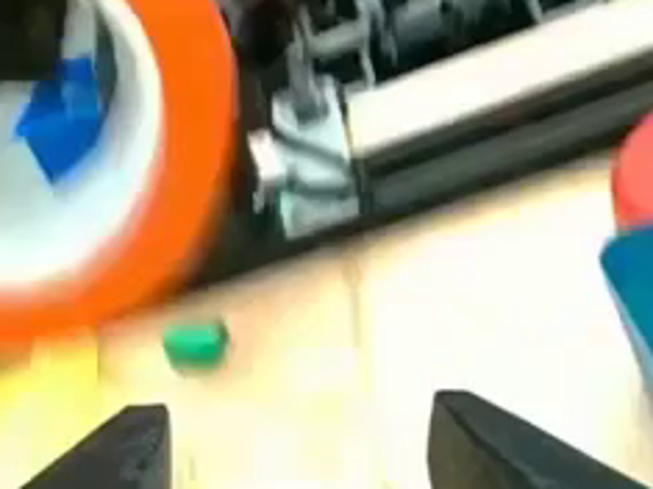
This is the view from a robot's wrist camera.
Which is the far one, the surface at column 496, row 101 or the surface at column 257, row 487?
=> the surface at column 496, row 101
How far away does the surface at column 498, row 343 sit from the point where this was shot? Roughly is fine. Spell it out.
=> four hundred sixty-four millimetres
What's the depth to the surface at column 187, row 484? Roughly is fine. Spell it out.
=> four hundred fifty-three millimetres
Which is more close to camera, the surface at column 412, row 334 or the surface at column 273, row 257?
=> the surface at column 412, row 334
